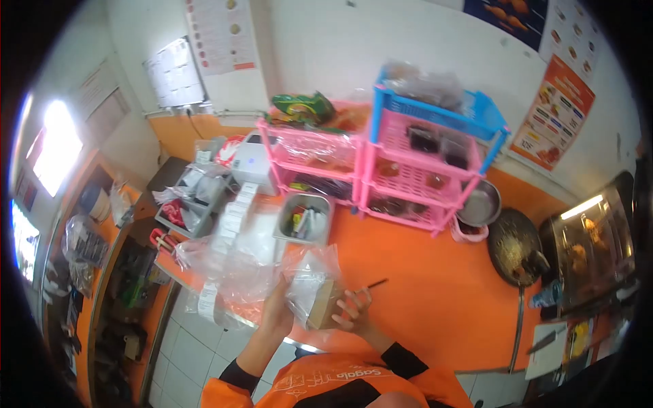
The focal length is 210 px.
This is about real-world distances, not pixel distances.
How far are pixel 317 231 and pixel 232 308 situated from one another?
375 millimetres

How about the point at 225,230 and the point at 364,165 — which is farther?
the point at 225,230

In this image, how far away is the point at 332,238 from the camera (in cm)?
65.8

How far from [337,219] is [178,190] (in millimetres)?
630

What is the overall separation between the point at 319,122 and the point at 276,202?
0.38 meters

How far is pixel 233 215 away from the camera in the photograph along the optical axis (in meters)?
0.67

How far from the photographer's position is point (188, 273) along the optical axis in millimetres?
588

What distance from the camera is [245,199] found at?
69.5cm

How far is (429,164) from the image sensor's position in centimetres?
48.7

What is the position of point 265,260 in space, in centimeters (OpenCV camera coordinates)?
(-20.7, 17.4, 62.2)

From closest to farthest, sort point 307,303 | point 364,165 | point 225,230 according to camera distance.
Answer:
1. point 307,303
2. point 364,165
3. point 225,230

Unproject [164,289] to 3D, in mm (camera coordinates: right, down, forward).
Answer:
(-1293, 656, 1136)

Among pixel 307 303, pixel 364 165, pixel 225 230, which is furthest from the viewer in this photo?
pixel 225 230

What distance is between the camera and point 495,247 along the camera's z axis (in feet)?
1.98

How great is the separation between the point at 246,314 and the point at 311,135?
0.55m

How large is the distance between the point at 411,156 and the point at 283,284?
431mm

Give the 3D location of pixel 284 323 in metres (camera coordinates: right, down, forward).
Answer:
(-0.078, 0.200, 0.307)

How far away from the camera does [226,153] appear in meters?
0.78

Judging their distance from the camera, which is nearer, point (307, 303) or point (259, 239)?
point (307, 303)

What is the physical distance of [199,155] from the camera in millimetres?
779

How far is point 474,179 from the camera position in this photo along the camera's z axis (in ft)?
1.40

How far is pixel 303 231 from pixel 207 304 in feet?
1.32
